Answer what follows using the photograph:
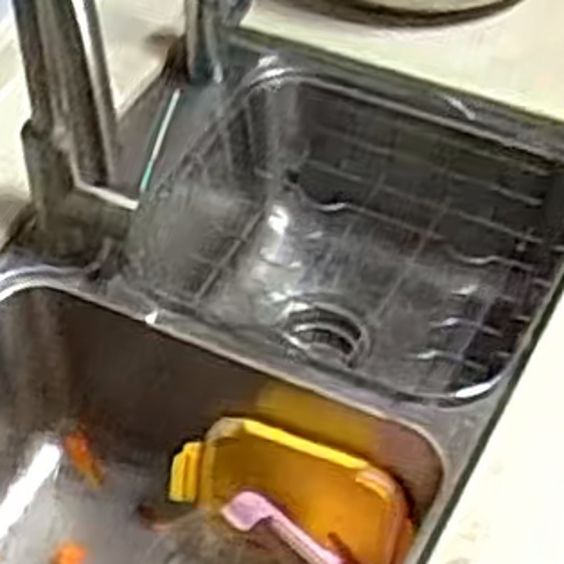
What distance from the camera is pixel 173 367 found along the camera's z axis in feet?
3.186

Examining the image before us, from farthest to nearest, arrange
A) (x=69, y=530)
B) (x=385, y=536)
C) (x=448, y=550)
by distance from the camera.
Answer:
(x=69, y=530) > (x=385, y=536) > (x=448, y=550)

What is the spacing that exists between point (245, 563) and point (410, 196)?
0.353m

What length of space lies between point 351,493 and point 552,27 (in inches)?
17.12

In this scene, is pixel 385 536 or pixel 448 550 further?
pixel 385 536

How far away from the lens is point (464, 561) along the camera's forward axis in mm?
722

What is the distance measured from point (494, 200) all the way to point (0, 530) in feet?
1.578

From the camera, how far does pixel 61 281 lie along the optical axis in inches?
35.21

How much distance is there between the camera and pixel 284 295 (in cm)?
108.0

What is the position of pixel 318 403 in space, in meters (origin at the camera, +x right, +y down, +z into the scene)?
(0.026, 0.087, 0.872)

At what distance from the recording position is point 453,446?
0.818 metres

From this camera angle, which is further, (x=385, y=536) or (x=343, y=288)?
(x=343, y=288)

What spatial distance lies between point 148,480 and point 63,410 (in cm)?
9.0

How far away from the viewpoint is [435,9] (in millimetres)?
1040

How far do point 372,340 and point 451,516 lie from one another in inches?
11.93

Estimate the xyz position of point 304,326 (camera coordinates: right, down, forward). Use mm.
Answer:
(20, 40, 1091)

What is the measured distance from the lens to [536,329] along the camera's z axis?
2.806 ft

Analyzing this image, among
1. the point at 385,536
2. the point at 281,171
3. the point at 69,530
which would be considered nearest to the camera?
the point at 385,536

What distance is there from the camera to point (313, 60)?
1036 millimetres

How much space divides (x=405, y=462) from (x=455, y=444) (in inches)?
1.93

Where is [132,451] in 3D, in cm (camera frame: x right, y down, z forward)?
(-12.4, 14.0, 99.0)

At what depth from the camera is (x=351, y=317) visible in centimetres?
108.9
